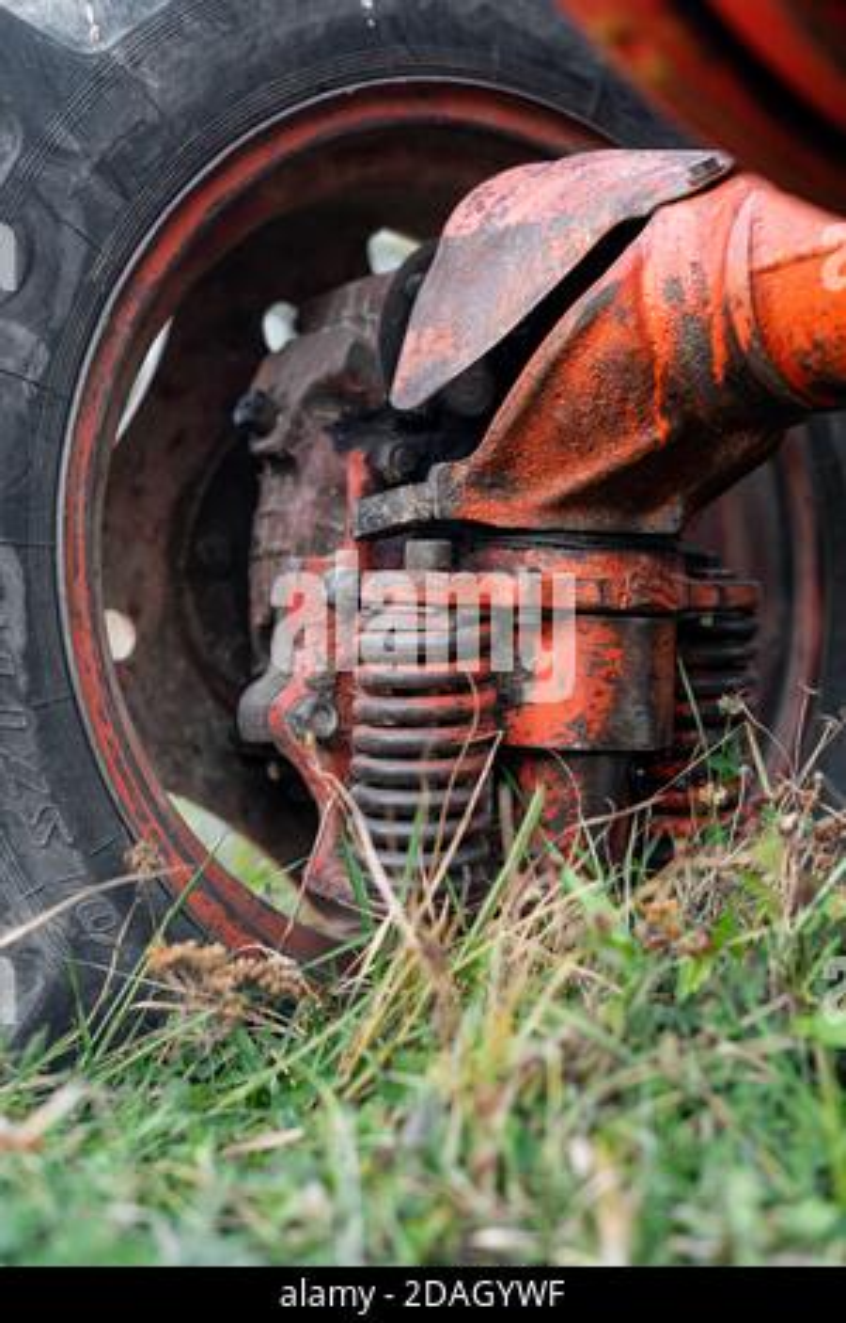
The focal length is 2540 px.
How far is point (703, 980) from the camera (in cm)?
125.4
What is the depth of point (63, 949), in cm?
143.7
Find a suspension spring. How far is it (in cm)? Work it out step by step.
Pixel: (427, 729)
Edge pixels: (418, 543), (430, 875)
Span in the image = √((430 − 418)² + (875 − 543)²) = 332 px
True span ≈ 19.0 cm
Depth = focal length × true span / span in the image = 2540 × 19.0 / 332 = 145.4 cm
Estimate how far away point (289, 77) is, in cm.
153.3
